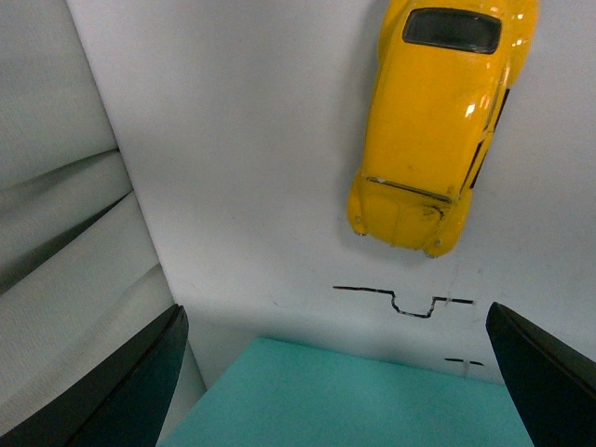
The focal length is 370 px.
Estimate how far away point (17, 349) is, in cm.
16.0
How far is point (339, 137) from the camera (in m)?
0.163
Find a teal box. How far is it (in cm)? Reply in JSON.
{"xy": [345, 396], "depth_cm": 19.4}
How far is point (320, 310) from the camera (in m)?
0.217
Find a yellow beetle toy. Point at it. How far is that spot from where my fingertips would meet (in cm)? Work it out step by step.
Where the fingertips would meet: at (330, 307), depth ~ 10.2 cm
Yellow beetle toy: at (438, 122), depth ~ 11.0 cm
Ahead = object depth - fingertip depth = 11.0 - 10.2 = 0.8 cm
Right of the fingertips ~ 3.3 cm
Down from the fingertips ~ -5.3 cm
Straight-line distance = sqrt(ahead**2 + right**2 + down**2) = sqrt(0.8**2 + 3.3**2 + (-5.3)**2) = 6.3 cm
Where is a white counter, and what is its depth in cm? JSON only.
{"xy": [252, 140], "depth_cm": 18.0}
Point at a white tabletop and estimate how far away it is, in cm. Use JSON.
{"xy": [243, 186], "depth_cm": 19.6}
